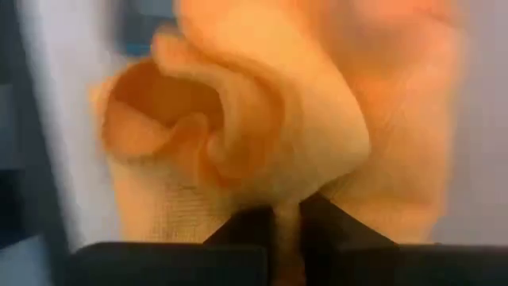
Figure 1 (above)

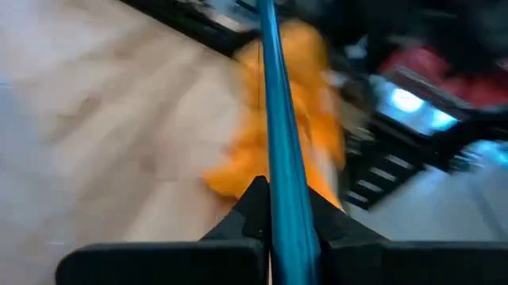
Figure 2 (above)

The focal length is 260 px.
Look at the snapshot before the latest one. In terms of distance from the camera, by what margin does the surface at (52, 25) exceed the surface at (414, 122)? 2.2 cm
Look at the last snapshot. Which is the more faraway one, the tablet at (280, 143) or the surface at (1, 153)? the surface at (1, 153)
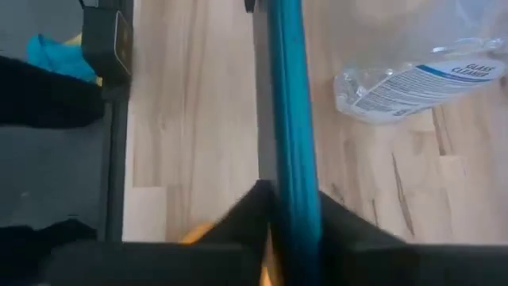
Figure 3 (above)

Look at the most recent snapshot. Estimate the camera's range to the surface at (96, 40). 19.8 cm
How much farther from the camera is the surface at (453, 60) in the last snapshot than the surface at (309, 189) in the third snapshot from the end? 9.5 cm
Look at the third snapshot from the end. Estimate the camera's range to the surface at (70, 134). 11.9 cm
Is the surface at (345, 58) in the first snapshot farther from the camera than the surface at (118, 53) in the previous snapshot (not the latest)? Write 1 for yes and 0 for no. 0
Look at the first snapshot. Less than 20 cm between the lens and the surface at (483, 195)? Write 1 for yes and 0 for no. 1
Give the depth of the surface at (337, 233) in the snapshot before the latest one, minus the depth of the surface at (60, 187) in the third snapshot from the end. -5.9 cm
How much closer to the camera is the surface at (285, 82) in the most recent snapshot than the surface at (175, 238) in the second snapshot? 14.7 cm
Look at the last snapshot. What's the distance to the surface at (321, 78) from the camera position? 30.0 cm
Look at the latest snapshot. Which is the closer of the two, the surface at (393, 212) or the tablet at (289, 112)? the tablet at (289, 112)
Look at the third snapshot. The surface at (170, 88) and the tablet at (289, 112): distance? 21.6 cm
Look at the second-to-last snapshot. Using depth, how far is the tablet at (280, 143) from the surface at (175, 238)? 17.3 cm
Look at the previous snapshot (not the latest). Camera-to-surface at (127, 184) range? 23.4 cm
